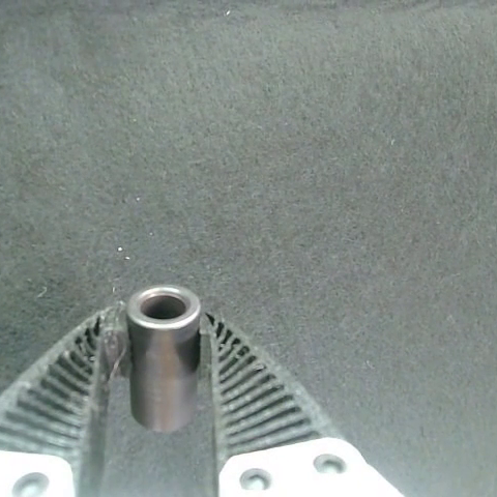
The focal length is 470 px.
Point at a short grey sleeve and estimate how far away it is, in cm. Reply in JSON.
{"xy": [164, 357], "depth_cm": 11.9}
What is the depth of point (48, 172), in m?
0.16
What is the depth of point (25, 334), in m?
0.15
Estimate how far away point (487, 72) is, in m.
0.26
